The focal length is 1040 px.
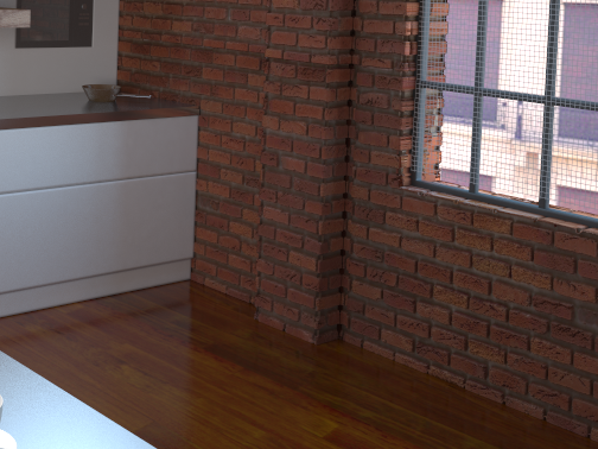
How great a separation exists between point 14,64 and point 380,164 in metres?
2.01

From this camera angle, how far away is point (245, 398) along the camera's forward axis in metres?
3.92

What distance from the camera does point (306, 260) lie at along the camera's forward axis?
447cm

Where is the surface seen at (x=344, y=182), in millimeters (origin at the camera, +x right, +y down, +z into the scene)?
(190, -178, 4430)

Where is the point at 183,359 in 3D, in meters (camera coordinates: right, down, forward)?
(-0.46, 0.52, 4.25)

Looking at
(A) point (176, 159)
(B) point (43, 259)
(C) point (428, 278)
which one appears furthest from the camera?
(A) point (176, 159)

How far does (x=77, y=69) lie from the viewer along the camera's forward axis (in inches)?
211

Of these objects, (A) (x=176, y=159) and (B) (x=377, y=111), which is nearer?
(B) (x=377, y=111)

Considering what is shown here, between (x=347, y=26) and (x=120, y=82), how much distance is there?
1748 mm

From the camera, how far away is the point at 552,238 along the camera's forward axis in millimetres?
3773

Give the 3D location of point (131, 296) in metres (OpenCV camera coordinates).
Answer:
(-0.79, 0.33, 4.97)

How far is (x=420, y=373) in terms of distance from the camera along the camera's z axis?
14.0 ft

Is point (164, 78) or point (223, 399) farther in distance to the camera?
point (164, 78)

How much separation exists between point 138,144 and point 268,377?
135cm

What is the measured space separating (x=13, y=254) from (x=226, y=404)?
50.3 inches

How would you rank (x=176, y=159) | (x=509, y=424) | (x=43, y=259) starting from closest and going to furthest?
(x=509, y=424) < (x=43, y=259) < (x=176, y=159)

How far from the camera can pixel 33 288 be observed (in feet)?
15.3

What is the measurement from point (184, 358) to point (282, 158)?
0.92m

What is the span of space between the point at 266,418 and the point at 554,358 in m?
1.02

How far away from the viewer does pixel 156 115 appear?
16.1 feet

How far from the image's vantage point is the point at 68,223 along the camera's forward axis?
469 cm

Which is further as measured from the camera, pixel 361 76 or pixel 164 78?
pixel 164 78

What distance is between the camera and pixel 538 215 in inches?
152
